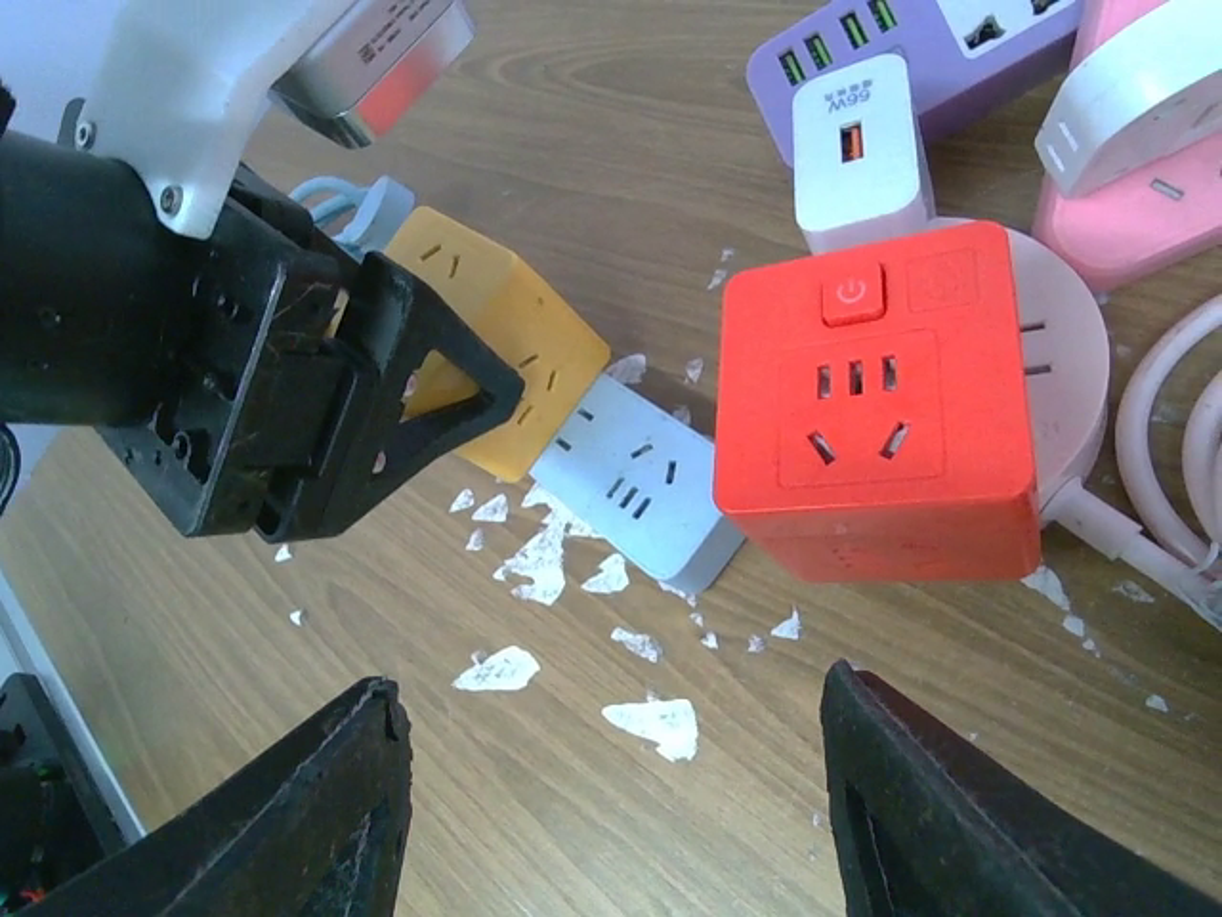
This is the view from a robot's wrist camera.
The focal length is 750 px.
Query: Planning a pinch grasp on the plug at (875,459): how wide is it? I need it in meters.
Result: 0.058 meters
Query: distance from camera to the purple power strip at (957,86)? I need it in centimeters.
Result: 23.0 centimeters
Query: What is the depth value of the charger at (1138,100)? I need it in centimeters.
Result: 14.1 centimeters
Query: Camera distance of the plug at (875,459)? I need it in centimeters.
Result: 14.0 centimeters
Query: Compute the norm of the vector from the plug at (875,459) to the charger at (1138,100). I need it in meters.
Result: 0.086 meters
